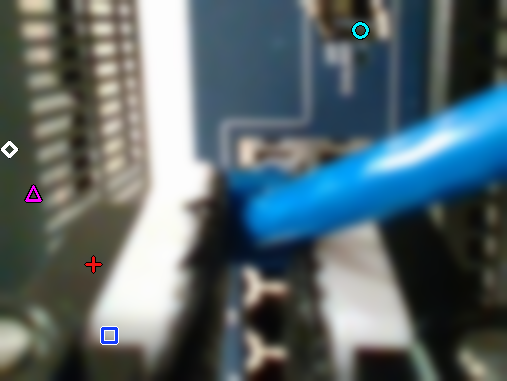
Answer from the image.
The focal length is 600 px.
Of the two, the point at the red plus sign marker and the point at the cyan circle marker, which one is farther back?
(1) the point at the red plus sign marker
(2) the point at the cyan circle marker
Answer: (2)
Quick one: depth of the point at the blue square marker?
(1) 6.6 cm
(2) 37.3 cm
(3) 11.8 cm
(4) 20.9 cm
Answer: (1)
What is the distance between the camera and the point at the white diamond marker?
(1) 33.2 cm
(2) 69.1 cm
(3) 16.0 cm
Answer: (1)
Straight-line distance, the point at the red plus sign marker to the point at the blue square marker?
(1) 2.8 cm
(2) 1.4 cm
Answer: (2)
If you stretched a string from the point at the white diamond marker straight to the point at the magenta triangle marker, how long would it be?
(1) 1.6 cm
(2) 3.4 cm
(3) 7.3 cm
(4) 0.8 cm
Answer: (2)
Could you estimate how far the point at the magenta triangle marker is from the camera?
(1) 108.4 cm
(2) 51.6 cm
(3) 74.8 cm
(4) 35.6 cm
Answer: (4)
